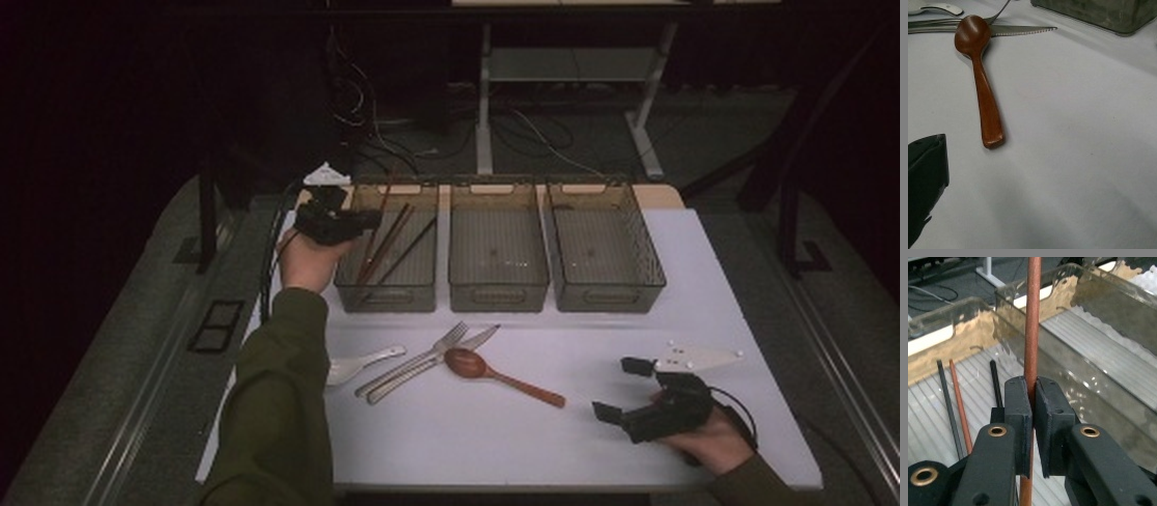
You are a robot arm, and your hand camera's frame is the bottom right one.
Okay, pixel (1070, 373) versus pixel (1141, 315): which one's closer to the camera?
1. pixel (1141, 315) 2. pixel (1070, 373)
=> 2. pixel (1070, 373)
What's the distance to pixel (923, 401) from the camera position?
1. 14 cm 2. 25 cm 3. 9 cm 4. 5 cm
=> 2. 25 cm
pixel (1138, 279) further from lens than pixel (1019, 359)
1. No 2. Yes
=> 2. Yes
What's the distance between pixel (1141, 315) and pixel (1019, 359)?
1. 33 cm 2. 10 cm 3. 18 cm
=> 3. 18 cm
